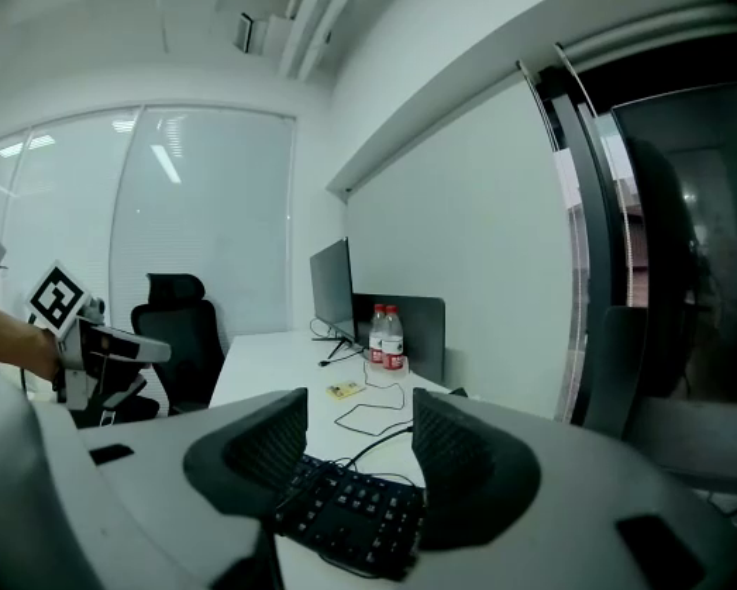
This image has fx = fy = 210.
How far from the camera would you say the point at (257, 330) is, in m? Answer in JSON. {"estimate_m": 1.214}
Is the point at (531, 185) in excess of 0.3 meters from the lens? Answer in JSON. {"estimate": true}
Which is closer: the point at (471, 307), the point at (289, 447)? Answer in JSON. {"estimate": "point at (289, 447)"}
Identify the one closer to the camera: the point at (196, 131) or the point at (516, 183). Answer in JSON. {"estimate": "point at (516, 183)"}
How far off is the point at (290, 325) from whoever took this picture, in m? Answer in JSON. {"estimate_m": 1.320}
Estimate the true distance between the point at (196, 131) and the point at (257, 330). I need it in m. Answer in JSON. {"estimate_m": 1.374}
